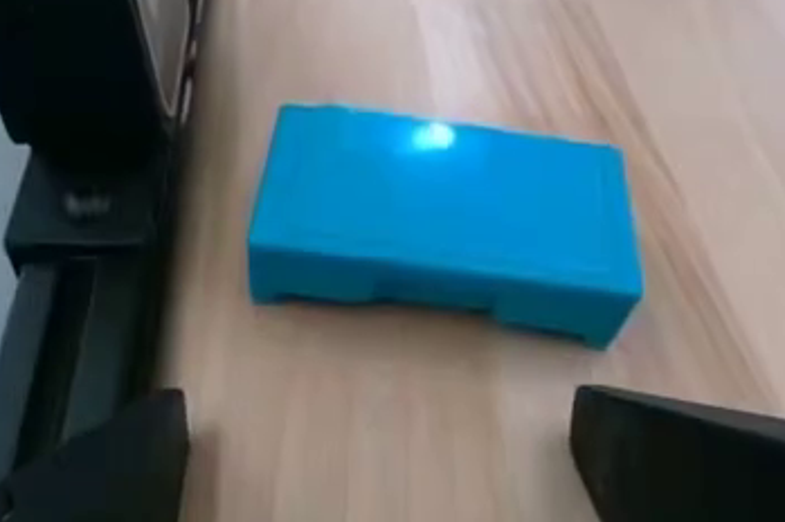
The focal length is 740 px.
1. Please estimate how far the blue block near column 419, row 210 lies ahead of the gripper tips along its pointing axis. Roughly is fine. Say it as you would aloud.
Two centimetres.
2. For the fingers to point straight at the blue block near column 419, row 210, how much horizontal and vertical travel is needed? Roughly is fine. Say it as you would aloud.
Right one centimetre and up three centimetres.
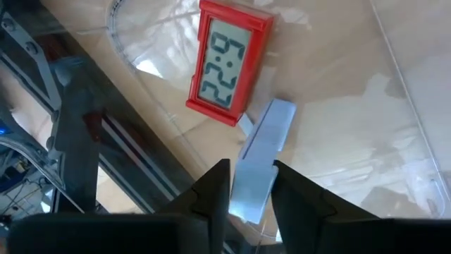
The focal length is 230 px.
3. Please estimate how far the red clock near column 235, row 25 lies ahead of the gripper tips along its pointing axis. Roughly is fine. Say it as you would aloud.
Three centimetres.
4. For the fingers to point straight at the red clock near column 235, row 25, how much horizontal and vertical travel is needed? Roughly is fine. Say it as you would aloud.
Left one centimetre and up seven centimetres.
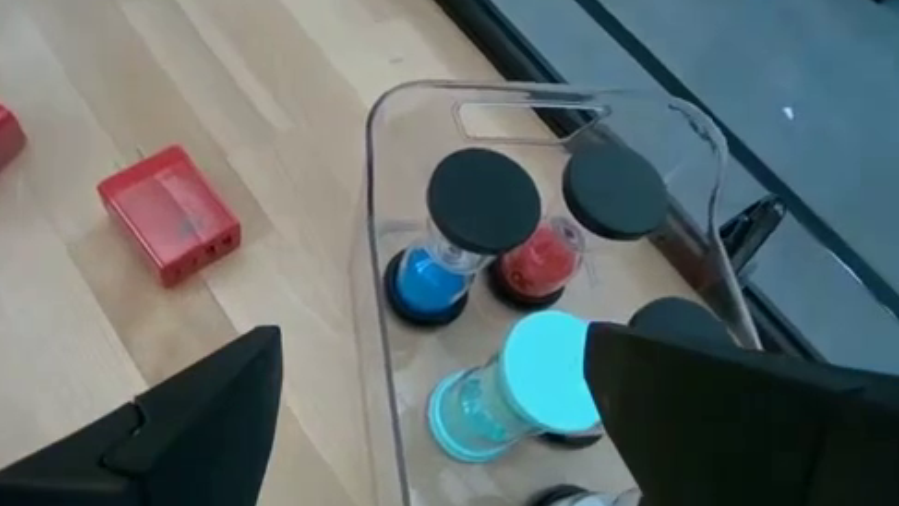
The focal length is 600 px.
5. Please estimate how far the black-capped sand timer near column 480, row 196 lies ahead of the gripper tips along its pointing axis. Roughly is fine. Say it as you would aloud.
Thirteen centimetres.
